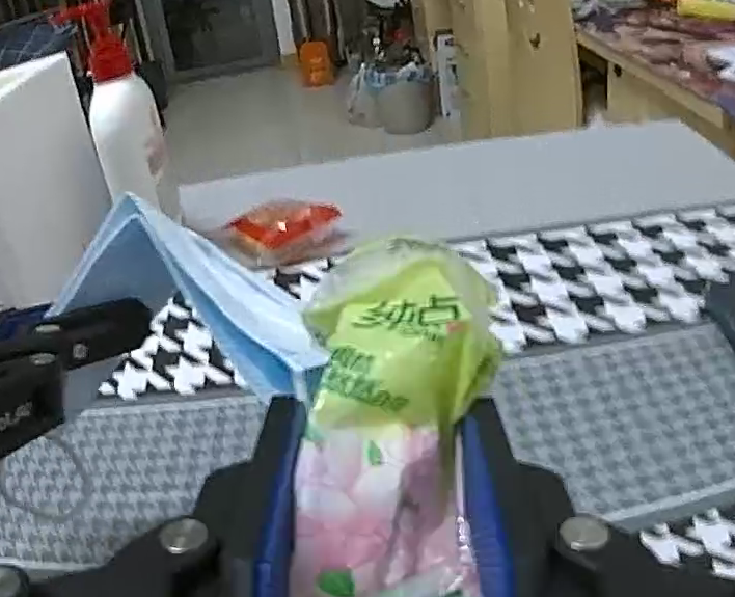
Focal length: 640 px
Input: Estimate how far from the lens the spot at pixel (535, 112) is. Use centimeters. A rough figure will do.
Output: The z-distance from the camera to the spot at pixel (535, 112) is 125 centimeters.
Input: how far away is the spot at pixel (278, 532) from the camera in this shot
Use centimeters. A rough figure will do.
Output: The spot at pixel (278, 532) appears at a camera distance of 8 centimeters.
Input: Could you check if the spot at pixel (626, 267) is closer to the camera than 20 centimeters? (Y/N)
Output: N
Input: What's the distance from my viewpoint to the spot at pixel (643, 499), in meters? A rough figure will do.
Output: The distance between the lens and the spot at pixel (643, 499) is 0.24 meters.
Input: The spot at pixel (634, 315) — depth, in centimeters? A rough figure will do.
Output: In camera coordinates, the spot at pixel (634, 315) has a depth of 34 centimeters.
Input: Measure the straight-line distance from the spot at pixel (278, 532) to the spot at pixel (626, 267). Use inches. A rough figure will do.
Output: The actual distance between the spot at pixel (278, 532) and the spot at pixel (626, 267) is close to 14 inches.
